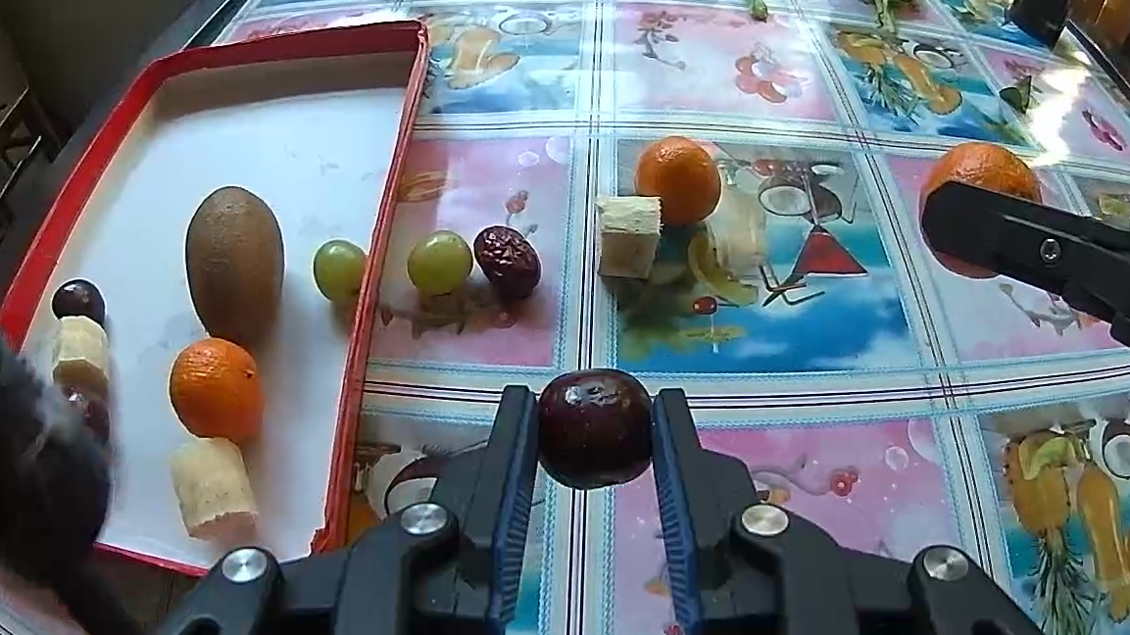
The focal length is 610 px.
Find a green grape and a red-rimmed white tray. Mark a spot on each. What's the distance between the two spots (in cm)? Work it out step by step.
Green grape: pixel (440, 261), depth ≈ 21.8 cm
Red-rimmed white tray: pixel (304, 119), depth ≈ 29.5 cm
Gap across the image ≈ 12.5 cm
Depth gap = 29.5 − 21.8 = 7.7 cm
Distance = √(gap across the image² + depth gap²) = √(12.5² + 7.7²) = 14.7 cm
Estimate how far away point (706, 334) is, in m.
0.219
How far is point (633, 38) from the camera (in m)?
0.348
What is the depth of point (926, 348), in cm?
21.4
